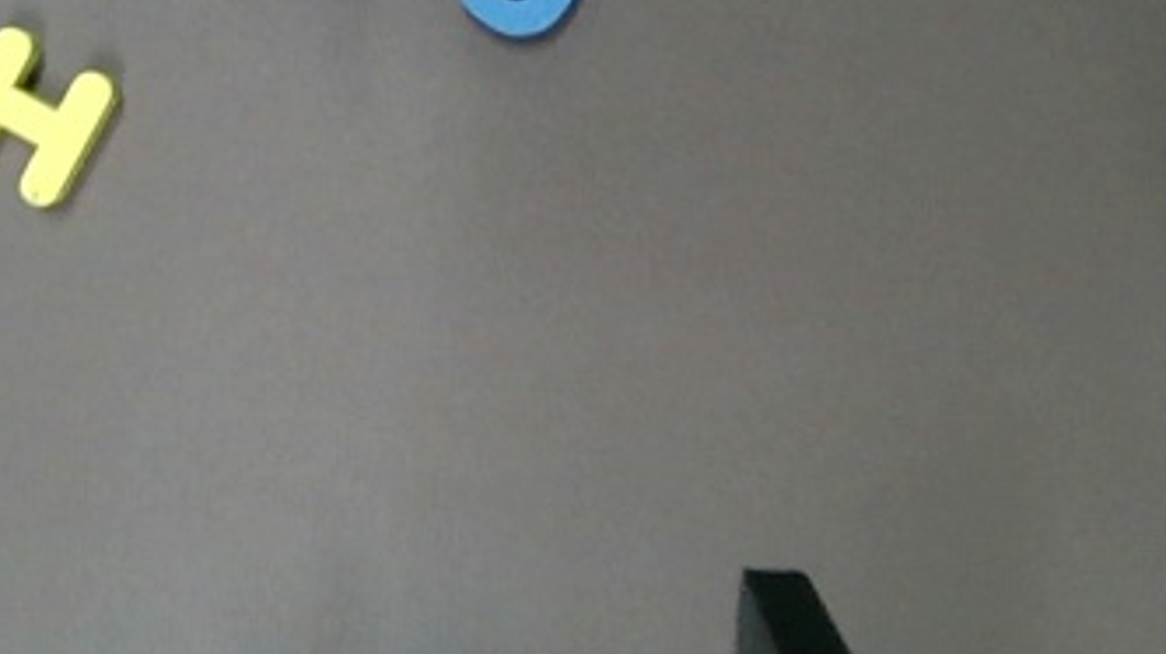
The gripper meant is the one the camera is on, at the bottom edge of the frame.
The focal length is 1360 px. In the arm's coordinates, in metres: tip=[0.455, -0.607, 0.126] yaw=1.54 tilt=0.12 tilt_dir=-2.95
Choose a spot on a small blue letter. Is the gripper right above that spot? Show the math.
Small blue letter: pixel (516, 1)
Where the gripper would land: (417, 428)
Gap right in the image ≈ 0.024 m
Gap up in the image ≈ 0.094 m
Image right, in the arm's axes = (cos(yaw), sin(yaw)) = (cos(1.54), sin(1.54)) = (0.031, 1.000)
Image up, in the arm's axes = (-sin(yaw), cos(yaw)) = (-1.000, 0.031)
Move = gap right × image right + gap up × image up = 0.024 × (0.031, 1.000) + 0.094 × (-1.000, 0.031) = (-0.093, 0.027) m
Target = tip + move = (0.455, -0.607) + (-0.093, 0.027) = (0.362, -0.580) m
Length of the move = √((-0.093)² + 0.027²) = 0.097 m
Lined up (within 0.02 m)? 0.097 ≥ 0.02, so no
